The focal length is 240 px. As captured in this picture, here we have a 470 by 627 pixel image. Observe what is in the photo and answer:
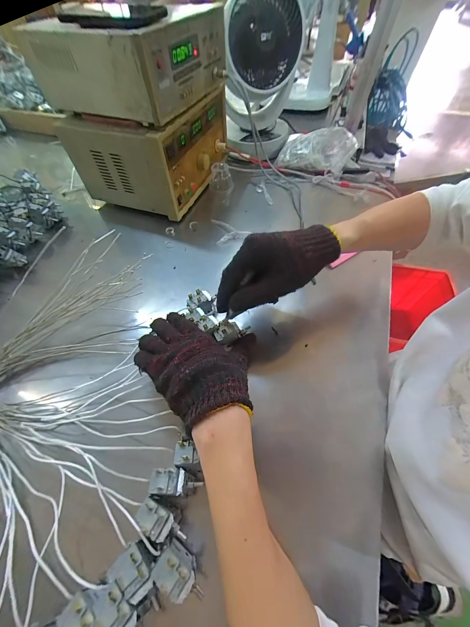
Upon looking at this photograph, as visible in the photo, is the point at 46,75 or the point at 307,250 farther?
the point at 46,75

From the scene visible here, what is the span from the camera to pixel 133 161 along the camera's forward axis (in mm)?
457

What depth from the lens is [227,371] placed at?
276 mm

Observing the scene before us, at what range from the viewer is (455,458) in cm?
21.2

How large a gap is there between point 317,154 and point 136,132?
1.519ft

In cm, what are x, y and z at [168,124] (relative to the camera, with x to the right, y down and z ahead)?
(-11.9, -33.8, 42.6)

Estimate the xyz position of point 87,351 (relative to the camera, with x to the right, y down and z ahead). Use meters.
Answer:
(-0.240, 0.062, 0.385)

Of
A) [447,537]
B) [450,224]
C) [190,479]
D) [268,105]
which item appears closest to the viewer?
[447,537]

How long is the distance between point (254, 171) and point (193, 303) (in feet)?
1.580

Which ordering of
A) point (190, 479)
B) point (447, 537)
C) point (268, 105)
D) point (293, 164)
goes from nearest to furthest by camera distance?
point (447, 537) < point (190, 479) < point (293, 164) < point (268, 105)

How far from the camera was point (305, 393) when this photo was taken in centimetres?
63.9

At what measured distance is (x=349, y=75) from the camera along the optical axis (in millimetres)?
1022

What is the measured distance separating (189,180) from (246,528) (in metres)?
0.601

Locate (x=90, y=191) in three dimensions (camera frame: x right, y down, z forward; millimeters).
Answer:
(-348, -293, 566)

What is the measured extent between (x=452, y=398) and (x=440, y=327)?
0.335 feet

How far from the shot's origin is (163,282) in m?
0.468

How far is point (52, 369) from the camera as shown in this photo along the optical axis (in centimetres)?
36.7

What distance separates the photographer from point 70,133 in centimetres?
45.6

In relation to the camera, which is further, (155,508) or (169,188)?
(169,188)

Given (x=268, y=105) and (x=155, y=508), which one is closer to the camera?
(x=155, y=508)

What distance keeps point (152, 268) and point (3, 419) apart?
1.040 feet

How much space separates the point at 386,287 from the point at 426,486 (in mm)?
329

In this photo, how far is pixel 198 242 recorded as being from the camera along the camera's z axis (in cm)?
52.4
